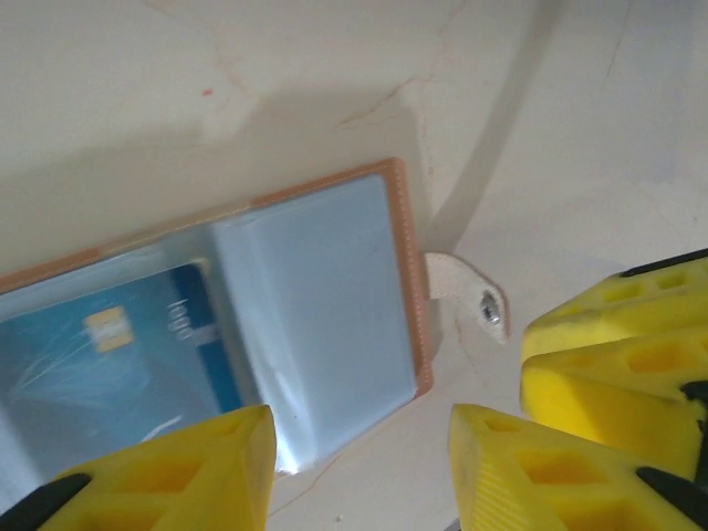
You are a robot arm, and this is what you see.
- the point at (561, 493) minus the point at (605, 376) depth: -2.7 cm.
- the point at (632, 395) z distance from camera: 7.8 cm.
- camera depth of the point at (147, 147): 11.6 cm.
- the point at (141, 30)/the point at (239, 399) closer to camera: The point at (141, 30).
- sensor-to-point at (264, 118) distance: 13.2 cm.
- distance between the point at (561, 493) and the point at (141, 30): 13.2 cm.
